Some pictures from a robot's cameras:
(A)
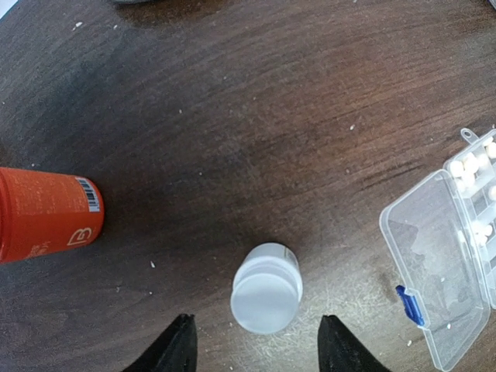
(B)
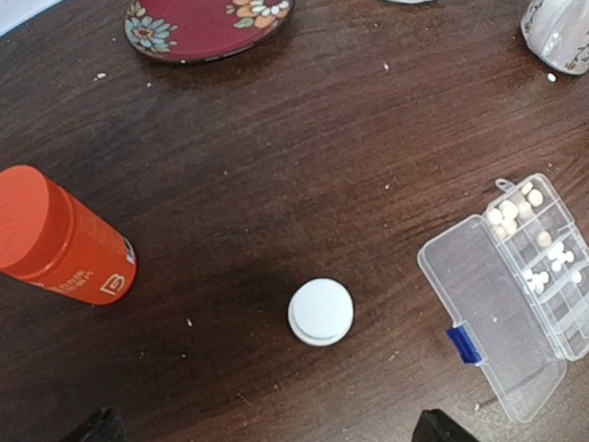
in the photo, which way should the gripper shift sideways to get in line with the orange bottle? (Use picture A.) Left
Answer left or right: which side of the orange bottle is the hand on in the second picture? Right
